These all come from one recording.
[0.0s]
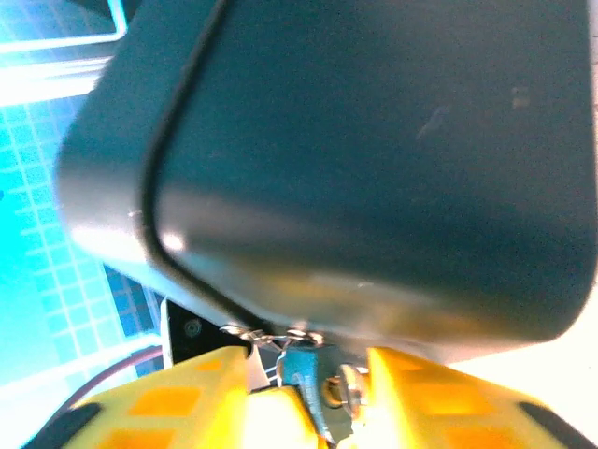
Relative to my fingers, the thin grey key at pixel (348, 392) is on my right.
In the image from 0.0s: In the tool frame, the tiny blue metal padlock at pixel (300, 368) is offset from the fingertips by 0.1 centimetres to the left, 1.0 centimetres down and 0.8 centimetres forward.
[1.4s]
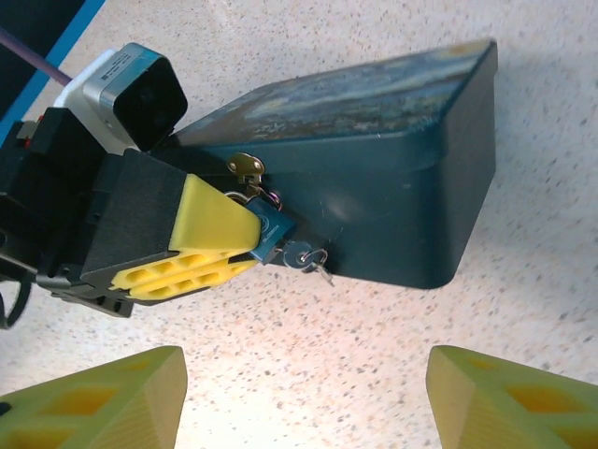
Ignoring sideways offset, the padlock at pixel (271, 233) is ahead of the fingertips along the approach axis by 7.9 centimetres.
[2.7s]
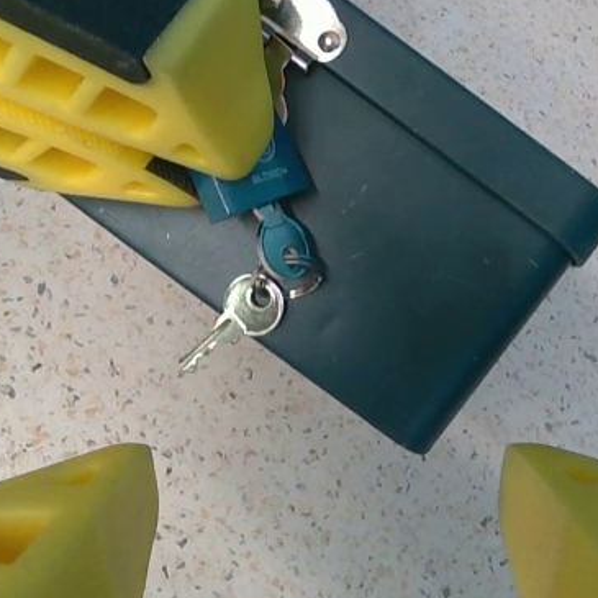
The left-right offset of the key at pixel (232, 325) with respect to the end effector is 2.1 centimetres to the left.
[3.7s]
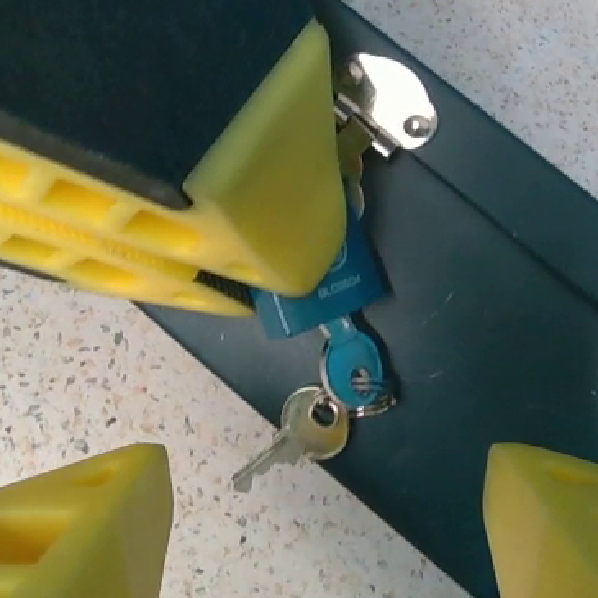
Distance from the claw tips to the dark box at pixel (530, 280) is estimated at 5.5 centimetres.
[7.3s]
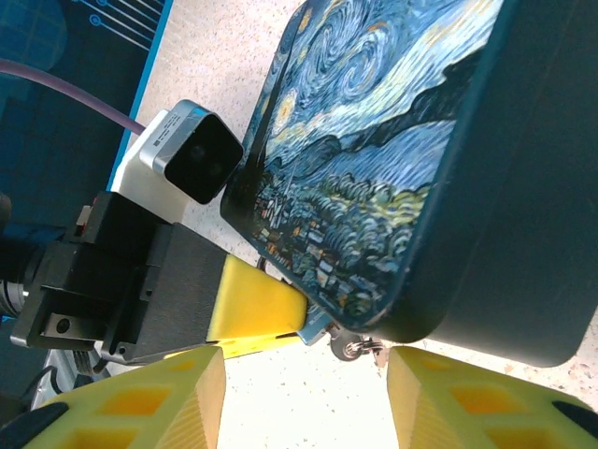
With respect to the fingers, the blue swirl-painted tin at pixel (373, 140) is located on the right.
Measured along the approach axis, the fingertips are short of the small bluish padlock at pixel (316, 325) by 4.7 centimetres.
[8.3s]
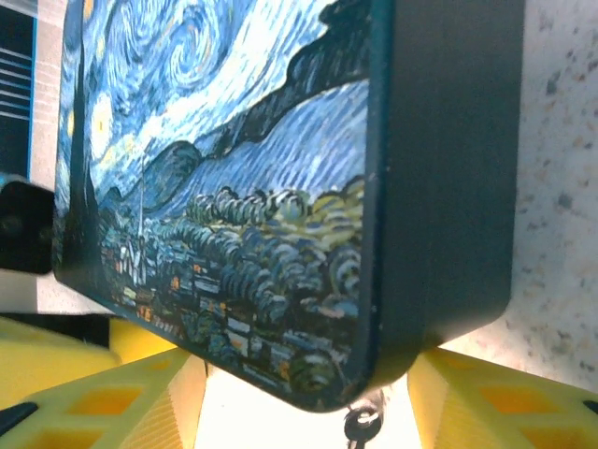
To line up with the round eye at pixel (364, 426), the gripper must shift right.
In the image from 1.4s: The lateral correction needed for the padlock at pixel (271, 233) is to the left.
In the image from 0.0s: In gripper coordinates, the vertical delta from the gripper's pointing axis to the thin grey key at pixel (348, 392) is 1.2 centimetres down.
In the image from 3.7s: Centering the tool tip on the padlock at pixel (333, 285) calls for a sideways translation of 0.1 centimetres to the right.
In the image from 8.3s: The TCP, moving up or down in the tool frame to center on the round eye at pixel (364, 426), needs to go 5.1 centimetres down.
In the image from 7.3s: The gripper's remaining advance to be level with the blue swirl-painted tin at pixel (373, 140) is 2.8 centimetres.
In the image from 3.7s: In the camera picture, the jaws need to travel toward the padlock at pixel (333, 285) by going up.
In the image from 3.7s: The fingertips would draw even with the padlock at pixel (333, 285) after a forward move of 2.7 centimetres.
